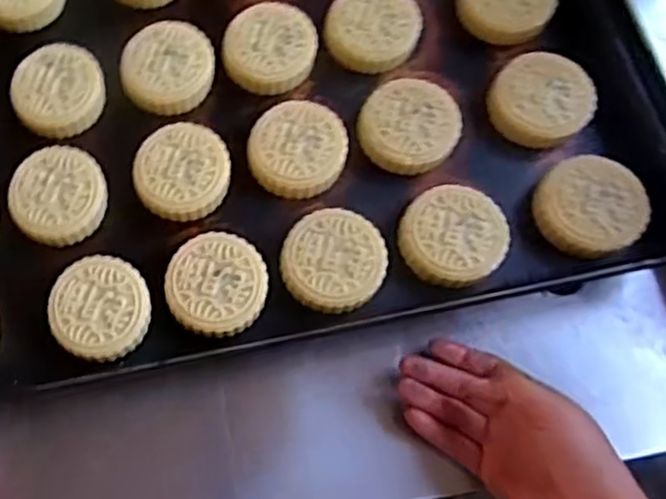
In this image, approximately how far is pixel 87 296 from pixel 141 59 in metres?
0.197

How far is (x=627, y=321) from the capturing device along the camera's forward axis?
575mm

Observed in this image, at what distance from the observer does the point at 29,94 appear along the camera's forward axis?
52.5 centimetres

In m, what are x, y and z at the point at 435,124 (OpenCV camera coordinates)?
(0.072, -0.092, 0.560)

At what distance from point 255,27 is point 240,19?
0.047 ft

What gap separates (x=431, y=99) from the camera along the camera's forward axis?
568 millimetres

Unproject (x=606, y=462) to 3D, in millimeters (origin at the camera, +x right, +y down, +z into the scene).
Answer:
(156, 126, 466)

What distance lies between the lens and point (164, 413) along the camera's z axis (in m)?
0.511

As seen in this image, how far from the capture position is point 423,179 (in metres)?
0.565

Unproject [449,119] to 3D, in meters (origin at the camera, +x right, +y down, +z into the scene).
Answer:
(0.083, -0.097, 0.563)

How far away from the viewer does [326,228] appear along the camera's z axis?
1.711 feet

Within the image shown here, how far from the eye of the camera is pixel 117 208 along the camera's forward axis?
1.740 feet

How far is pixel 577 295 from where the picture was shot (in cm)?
57.4

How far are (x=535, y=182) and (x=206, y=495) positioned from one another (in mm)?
331

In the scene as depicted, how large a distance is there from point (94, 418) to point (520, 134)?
380mm

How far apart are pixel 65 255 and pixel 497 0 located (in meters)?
0.390

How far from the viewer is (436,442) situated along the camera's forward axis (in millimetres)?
517

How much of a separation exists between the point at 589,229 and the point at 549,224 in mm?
25

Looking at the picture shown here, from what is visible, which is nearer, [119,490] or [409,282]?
[119,490]

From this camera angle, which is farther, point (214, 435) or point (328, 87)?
point (328, 87)
